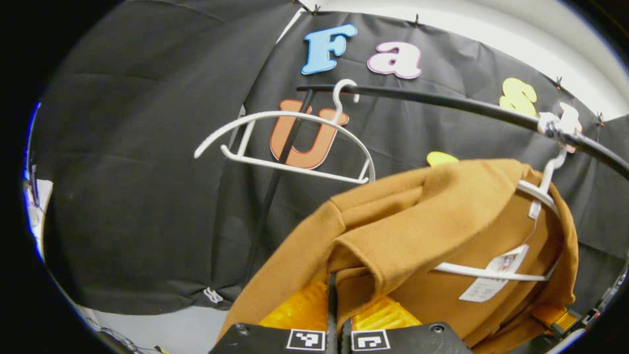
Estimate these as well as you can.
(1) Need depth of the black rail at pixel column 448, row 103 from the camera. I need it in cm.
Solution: The depth at the black rail at pixel column 448, row 103 is 19.1 centimeters.
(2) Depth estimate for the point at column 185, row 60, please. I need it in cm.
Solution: The camera's distance to the point at column 185, row 60 comes out to 62.2 centimeters.
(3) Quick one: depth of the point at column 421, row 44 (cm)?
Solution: The camera sees the point at column 421, row 44 at a depth of 65.7 centimeters.
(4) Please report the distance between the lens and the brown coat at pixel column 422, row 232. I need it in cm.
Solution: The camera's distance to the brown coat at pixel column 422, row 232 comes out to 9.0 centimeters.
